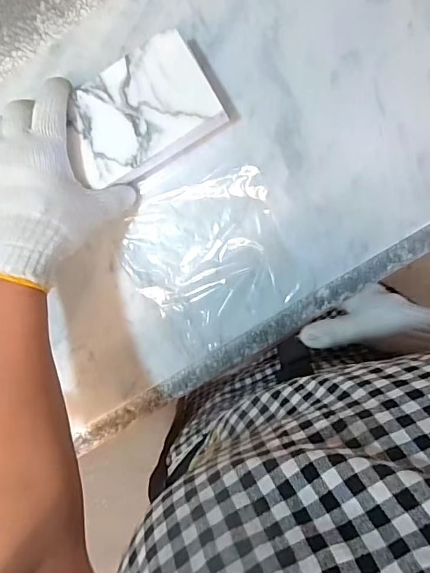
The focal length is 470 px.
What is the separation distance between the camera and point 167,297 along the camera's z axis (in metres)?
0.428

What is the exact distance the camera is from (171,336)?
43.3 centimetres

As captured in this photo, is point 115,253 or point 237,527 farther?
point 115,253

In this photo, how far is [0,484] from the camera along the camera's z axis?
0.280 m

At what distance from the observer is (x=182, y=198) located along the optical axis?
1.356ft

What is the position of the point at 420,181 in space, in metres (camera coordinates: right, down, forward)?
(0.176, -0.089, 0.397)

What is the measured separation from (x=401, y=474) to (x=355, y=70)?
33.2 cm

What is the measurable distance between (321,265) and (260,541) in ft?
0.903

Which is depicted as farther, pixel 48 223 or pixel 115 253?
pixel 115 253

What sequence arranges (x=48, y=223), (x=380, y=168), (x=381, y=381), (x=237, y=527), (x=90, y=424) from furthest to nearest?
(x=90, y=424) → (x=380, y=168) → (x=48, y=223) → (x=381, y=381) → (x=237, y=527)

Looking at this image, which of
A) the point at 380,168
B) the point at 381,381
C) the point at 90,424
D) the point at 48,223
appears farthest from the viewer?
the point at 90,424

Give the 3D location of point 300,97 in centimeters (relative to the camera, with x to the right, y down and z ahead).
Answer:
(7.2, -16.0, 39.3)

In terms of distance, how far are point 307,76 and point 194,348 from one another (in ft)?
0.842

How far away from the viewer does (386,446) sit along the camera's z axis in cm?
19.2

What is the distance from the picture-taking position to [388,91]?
1.273 ft

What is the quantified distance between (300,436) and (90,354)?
27.5 centimetres

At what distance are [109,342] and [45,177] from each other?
16.8 centimetres

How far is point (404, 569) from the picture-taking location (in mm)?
153

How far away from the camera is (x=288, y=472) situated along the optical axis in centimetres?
19.1

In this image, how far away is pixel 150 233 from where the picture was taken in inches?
16.56

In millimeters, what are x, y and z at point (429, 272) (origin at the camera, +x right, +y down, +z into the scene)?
(509, -34, 1105)

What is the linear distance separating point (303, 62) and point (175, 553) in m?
0.368

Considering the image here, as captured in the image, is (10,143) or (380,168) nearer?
(10,143)
